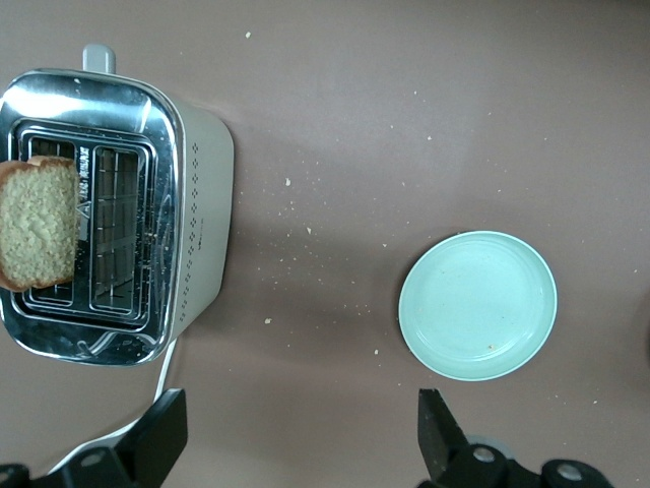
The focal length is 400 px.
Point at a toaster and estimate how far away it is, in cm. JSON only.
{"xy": [152, 155], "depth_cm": 31.3}
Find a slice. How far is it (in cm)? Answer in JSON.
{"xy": [39, 188], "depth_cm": 30.4}
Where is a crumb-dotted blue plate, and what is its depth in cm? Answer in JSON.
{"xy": [479, 297], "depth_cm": 51.2}
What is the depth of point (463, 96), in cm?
46.9
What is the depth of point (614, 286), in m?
0.509
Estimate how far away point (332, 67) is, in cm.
46.7
